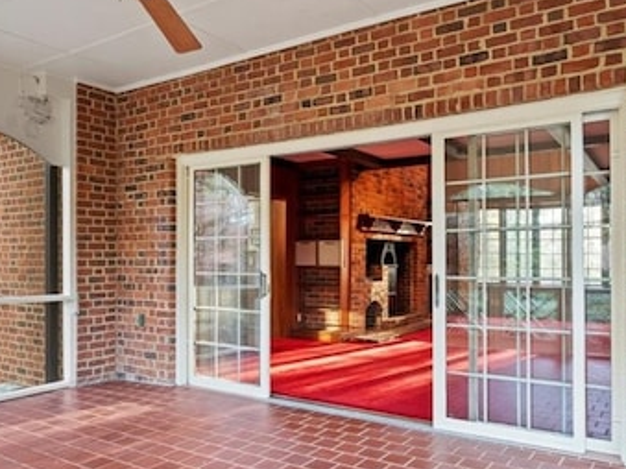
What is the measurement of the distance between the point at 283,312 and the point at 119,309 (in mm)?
3697

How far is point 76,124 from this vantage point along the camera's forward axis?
5476 mm

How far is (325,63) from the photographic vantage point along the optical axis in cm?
434

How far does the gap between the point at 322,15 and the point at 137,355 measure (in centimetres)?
366

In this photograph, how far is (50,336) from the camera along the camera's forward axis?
5.35 metres

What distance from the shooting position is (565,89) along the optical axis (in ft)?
10.7

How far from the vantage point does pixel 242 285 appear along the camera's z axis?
500 centimetres

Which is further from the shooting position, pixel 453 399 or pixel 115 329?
pixel 115 329

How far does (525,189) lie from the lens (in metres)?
3.49

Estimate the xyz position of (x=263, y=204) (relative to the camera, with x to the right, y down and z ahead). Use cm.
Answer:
(-44, -25, 490)

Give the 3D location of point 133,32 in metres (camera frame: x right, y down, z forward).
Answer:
(-1.36, -1.52, 4.34)

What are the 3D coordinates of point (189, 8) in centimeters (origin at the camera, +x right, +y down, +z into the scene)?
(-85, -154, 393)

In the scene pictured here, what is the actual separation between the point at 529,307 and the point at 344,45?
2348 mm

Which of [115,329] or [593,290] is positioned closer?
[593,290]

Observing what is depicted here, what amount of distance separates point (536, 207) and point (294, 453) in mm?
2181

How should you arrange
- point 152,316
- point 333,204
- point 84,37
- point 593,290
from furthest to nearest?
1. point 333,204
2. point 152,316
3. point 84,37
4. point 593,290

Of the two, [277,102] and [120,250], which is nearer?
[277,102]

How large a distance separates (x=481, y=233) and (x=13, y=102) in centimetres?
421

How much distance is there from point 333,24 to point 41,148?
297cm

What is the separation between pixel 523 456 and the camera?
319 cm

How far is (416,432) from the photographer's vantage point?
12.2 feet

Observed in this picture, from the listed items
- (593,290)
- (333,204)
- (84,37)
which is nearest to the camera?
(593,290)

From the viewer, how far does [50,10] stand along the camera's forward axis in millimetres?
3983
